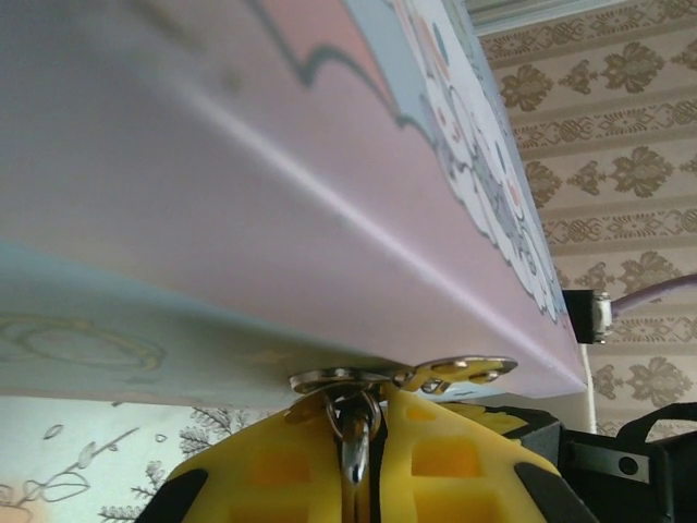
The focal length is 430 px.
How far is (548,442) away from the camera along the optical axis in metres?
0.136

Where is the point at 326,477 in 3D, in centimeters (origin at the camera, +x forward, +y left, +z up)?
(6.1, 0.4, -3.1)

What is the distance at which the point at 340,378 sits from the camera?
0.237 feet

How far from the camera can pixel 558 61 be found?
1.950ft

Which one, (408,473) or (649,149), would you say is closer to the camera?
(408,473)

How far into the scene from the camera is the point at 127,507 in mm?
118

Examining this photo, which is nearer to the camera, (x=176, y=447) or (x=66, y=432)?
(x=66, y=432)

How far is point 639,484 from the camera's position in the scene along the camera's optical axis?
14.7 cm

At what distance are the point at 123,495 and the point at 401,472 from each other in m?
0.096

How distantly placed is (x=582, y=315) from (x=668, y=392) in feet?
1.682

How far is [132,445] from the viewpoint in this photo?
0.121m

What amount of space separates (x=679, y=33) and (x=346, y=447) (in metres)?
0.721

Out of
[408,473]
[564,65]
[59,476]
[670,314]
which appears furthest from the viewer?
[564,65]

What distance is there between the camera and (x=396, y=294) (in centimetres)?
4.8

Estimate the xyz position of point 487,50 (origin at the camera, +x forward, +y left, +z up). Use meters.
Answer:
(0.627, -0.201, 0.315)

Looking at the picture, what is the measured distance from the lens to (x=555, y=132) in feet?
1.954

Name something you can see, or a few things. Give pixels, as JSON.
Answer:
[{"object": "metal ring", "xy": [352, 455]}, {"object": "tin", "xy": [271, 217]}]

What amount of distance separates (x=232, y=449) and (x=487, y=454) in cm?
4.1
